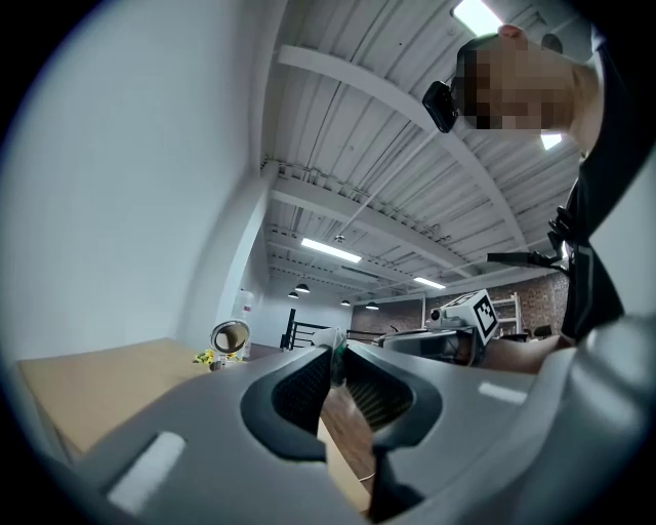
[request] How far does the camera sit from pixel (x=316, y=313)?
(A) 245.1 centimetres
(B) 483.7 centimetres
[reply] B
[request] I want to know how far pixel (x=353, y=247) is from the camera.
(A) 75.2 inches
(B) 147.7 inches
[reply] B
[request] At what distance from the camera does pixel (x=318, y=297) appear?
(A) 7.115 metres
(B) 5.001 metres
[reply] B
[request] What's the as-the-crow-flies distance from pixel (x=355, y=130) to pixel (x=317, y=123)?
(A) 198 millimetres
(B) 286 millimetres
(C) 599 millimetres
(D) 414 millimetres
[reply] D
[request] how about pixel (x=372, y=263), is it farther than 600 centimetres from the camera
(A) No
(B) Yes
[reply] A
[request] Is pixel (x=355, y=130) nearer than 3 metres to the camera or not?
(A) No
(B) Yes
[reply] B
